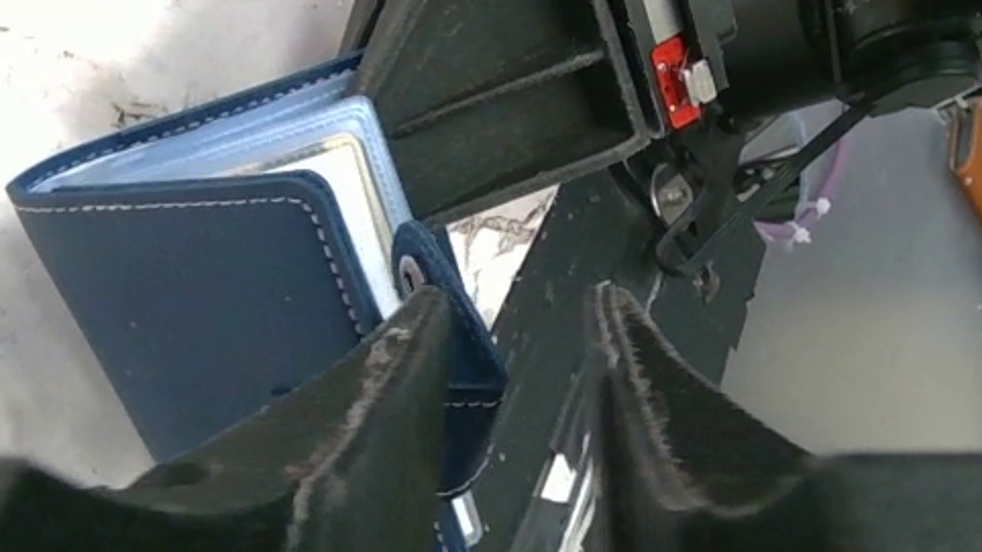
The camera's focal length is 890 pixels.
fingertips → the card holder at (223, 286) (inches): 2.2
